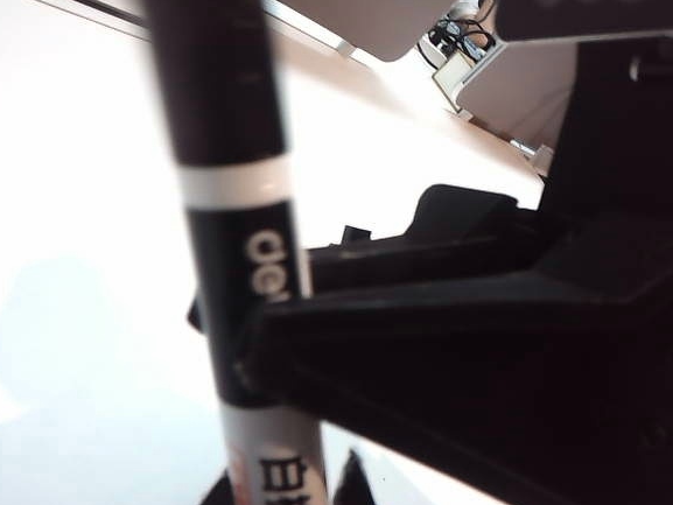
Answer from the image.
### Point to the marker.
(239,223)

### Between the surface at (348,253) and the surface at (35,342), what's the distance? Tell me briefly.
Between the surface at (348,253) and the surface at (35,342), the distance is 0.163m.

